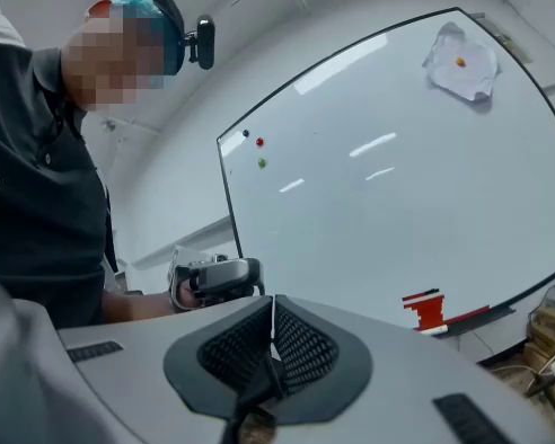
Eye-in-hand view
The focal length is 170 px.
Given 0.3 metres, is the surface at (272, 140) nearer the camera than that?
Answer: no
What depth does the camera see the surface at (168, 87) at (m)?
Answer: 1.333
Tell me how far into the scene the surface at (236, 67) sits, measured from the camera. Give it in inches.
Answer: 48.2
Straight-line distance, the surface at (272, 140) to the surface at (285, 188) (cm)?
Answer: 18.9
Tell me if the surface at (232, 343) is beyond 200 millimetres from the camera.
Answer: no
